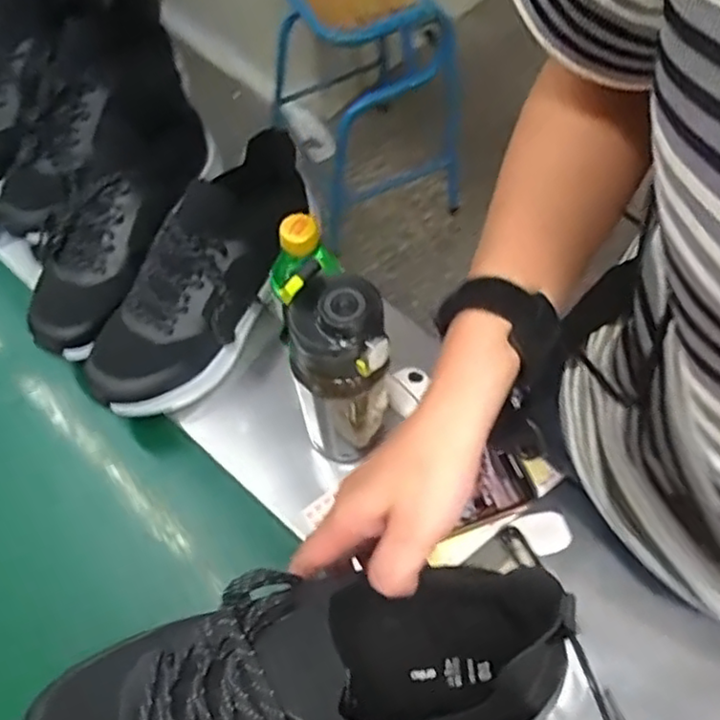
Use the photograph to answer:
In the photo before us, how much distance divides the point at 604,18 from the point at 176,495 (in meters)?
0.603

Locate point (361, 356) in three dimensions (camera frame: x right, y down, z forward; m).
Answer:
(0.001, 0.001, 0.463)

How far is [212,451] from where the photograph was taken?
637 mm

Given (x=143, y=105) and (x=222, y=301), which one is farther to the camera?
(x=143, y=105)

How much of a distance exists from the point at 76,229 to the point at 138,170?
0.268 feet

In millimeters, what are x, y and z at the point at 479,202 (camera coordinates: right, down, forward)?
(281, -357, 1672)

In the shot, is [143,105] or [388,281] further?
[388,281]

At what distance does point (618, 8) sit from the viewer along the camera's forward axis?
295 millimetres

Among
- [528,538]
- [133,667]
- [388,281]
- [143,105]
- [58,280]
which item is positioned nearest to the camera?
[133,667]

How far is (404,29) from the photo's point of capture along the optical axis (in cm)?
133.7

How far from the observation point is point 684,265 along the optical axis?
0.269m

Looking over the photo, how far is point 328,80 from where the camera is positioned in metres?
1.821

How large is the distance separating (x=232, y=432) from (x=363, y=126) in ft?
4.434

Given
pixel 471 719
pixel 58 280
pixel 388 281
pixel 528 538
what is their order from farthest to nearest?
pixel 388 281, pixel 58 280, pixel 528 538, pixel 471 719

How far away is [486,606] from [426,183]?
1.554 meters

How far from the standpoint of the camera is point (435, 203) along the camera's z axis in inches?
70.74

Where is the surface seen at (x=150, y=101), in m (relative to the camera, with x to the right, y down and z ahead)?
(-0.217, -0.257, 0.730)

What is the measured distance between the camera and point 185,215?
0.600m

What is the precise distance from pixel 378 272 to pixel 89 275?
1031 millimetres

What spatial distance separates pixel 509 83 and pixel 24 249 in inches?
51.26

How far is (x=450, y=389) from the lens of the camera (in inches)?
13.31

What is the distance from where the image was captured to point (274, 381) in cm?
69.3
